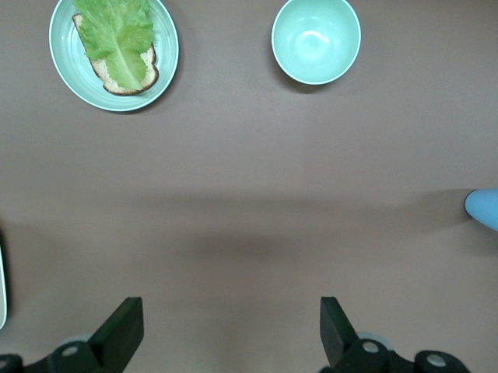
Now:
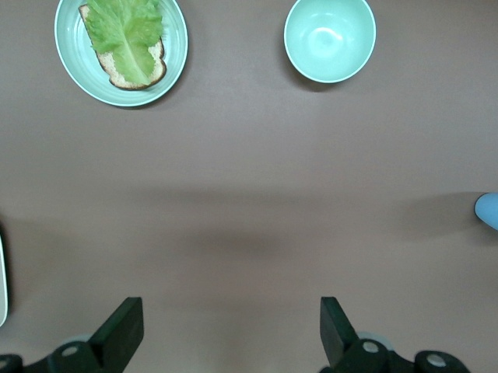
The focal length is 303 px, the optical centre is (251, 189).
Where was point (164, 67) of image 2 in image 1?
[156, 72]
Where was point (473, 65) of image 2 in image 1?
[458, 65]
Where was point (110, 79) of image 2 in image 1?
[104, 85]
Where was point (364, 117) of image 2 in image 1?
[353, 117]
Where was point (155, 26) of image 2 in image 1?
[146, 32]
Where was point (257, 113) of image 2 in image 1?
[248, 116]
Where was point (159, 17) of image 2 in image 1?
[150, 24]
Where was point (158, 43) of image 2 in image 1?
[150, 49]
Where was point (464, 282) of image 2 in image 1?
[456, 278]
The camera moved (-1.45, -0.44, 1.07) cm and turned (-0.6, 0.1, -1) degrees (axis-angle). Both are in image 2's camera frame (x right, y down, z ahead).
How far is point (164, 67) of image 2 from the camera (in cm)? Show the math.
Match in image 1: (156, 72)
Lens distortion: small
Without the rotation = (156, 72) rotated by (0.6, -0.1, 1) degrees = (157, 67)
Disparity in x = 157 - 164 = -7 px, too small to triangulate
Estimated depth ≈ 48.1 cm
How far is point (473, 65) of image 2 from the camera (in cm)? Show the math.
Match in image 1: (458, 65)
Lens distortion: small
Without the rotation = (458, 65) rotated by (0.6, -0.1, 1) degrees = (460, 65)
Disparity in x = 460 - 473 = -13 px
Pixels from centre = 460 - 251 = 209 px
Depth = (focal length * move right - pixels from centre * move ahead) / disparity = (303 * (-1.45) - 209 * 1.07) / (-13) = (-439.35 - 223.63) / (-13) = -662.98 / (-13) = 51.0 cm
